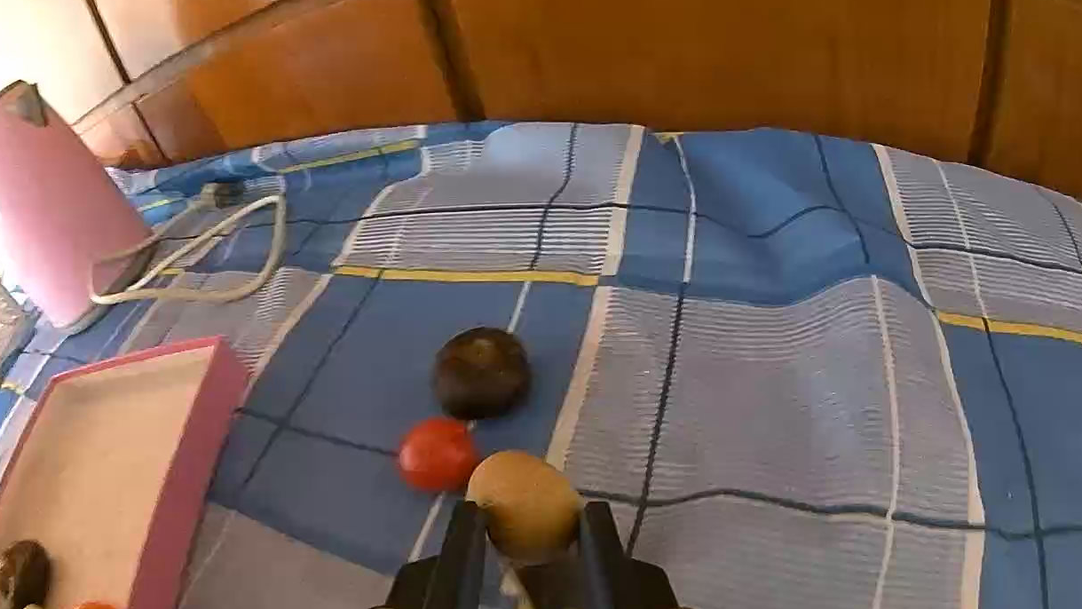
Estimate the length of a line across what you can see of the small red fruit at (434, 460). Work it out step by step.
Actual size ~ 3.1 cm
Edge pixels: (419, 490), (456, 419)
Apparent size = sqrt((456 - 419)**2 + (490 - 419)**2) = 80 px
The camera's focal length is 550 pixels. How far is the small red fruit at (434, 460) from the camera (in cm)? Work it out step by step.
Distance from the camera = focal length * actual size / apparent size = 550 * 3.1 / 80 = 21.3 cm
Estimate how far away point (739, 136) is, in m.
0.303
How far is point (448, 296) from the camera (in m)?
0.284
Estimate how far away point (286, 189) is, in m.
0.444
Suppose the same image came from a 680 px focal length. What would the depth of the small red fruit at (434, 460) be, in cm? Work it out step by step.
Distance from the camera = focal length * actual size / apparent size = 680 * 3.1 / 80 = 26.4 cm
